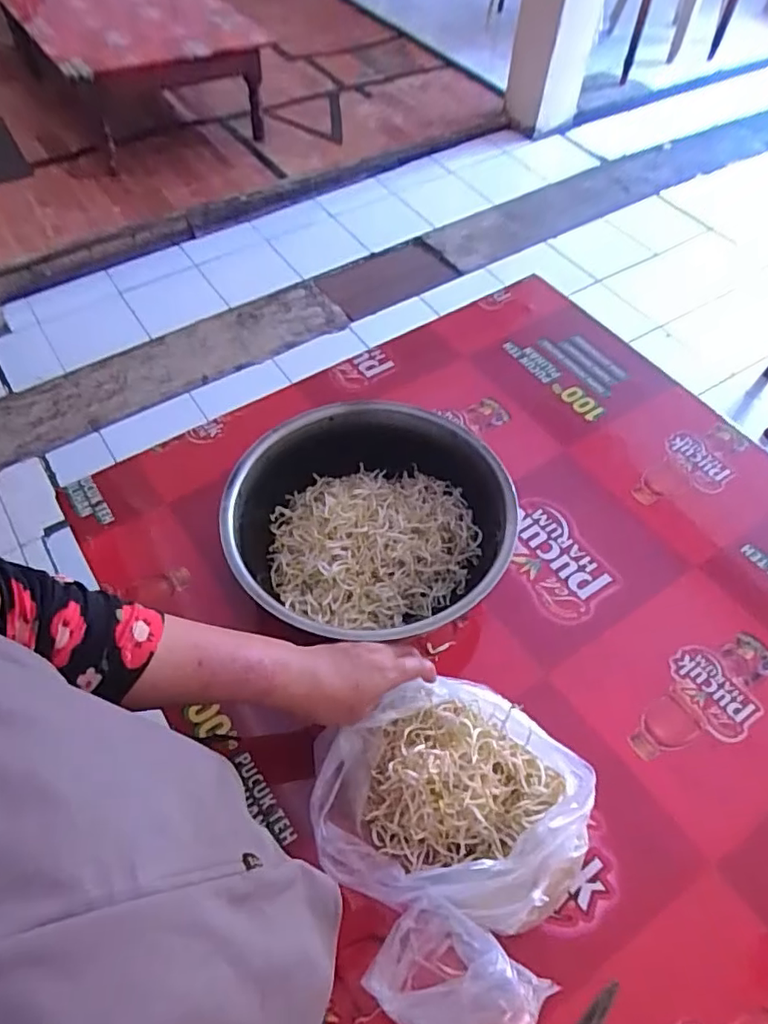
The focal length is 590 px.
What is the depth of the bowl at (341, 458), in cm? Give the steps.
Opposite edges: (219, 521), (517, 521)
True size ≈ 32.3 cm
Size in pixels = 517 − 219 = 298 px
Depth = focal length × true size ÷ size in pixels = 590 × 32.3 ÷ 298 = 63.9 cm
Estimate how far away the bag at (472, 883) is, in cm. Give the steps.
Opposite edges: (310, 806), (594, 806)
True size ≈ 25.0 cm
Size in pixels = 594 − 310 = 284 px
Depth = focal length × true size ÷ size in pixels = 590 × 25.0 ÷ 284 = 51.9 cm
